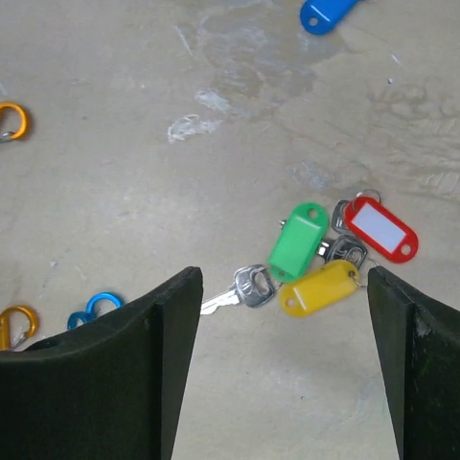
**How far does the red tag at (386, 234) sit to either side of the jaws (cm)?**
Right by 6 centimetres.

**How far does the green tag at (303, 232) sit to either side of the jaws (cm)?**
Right by 1 centimetre.

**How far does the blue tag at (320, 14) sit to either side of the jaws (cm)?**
Right by 2 centimetres.

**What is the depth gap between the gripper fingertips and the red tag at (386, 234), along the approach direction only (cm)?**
Around 5 centimetres.

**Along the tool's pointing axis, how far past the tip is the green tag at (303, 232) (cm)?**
Around 6 centimetres.

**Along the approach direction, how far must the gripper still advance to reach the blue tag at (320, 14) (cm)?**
Around 15 centimetres.

